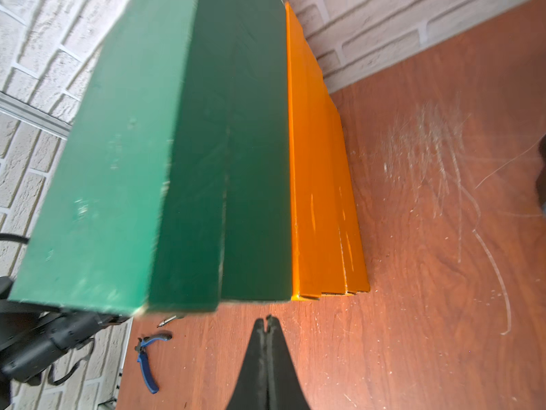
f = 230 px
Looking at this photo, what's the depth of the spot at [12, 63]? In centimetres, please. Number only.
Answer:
52.5
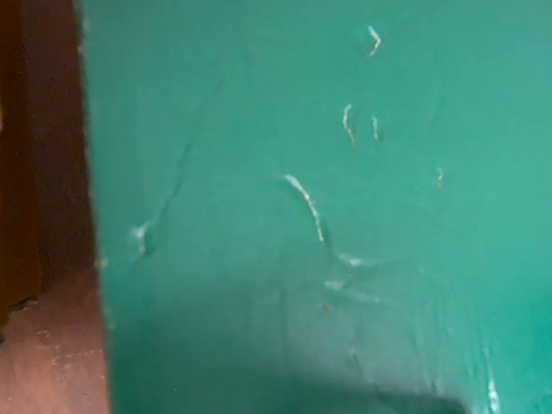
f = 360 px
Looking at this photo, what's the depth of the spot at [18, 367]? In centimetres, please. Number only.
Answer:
16.2
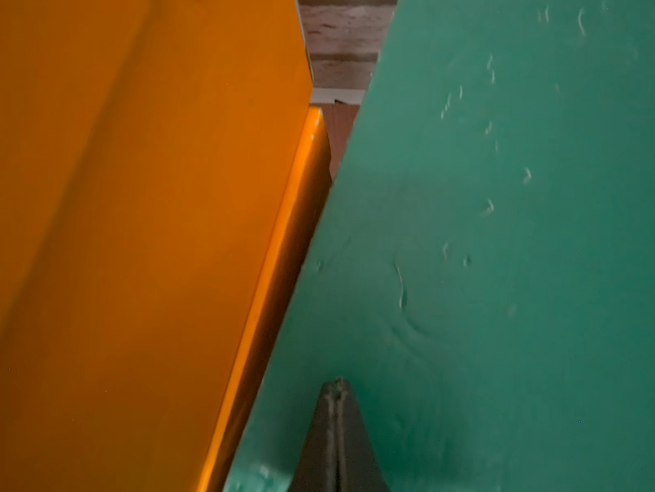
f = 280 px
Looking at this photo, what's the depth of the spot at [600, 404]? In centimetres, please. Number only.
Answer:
8.8
